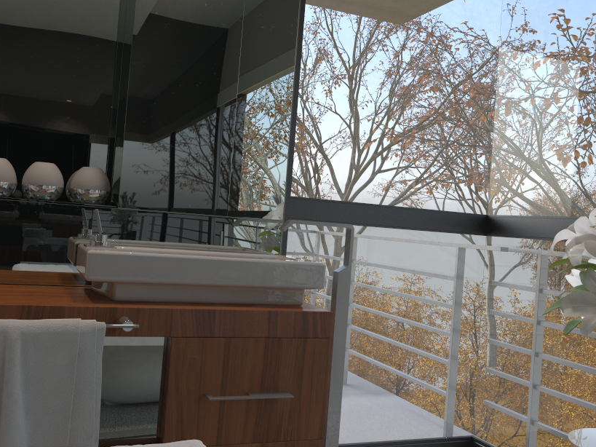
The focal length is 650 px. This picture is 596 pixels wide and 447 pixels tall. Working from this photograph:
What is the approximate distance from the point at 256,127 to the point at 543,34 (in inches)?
142

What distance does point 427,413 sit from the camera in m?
7.78

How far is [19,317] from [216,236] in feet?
2.74

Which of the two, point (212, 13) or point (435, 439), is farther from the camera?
point (435, 439)

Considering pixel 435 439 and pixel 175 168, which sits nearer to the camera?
pixel 175 168

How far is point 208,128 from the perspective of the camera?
2329 millimetres

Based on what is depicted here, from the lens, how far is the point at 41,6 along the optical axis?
2312 millimetres

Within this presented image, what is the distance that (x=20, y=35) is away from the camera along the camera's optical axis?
2286 millimetres

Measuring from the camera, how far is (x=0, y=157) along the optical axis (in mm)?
2272

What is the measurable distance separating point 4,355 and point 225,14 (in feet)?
4.61

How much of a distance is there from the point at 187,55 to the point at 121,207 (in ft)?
1.93

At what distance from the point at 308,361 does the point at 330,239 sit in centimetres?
303

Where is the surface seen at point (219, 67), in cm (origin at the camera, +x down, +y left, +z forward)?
(-57, 29, 234)

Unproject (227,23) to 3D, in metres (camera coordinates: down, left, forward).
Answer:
(-0.73, 0.26, 2.35)

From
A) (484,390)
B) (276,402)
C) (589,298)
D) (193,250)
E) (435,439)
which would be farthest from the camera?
(484,390)

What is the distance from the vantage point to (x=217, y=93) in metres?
2.34

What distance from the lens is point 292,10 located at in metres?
2.47

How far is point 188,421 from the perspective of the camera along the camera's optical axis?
6.14 feet

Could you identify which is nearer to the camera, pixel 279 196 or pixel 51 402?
pixel 51 402

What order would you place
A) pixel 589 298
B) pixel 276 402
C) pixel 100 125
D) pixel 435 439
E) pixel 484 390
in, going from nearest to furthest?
pixel 589 298 → pixel 276 402 → pixel 100 125 → pixel 435 439 → pixel 484 390

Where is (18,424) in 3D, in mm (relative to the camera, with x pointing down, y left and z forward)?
(495, 687, 1587)

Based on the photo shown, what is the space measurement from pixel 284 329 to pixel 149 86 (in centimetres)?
97

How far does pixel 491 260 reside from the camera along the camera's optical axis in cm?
3293
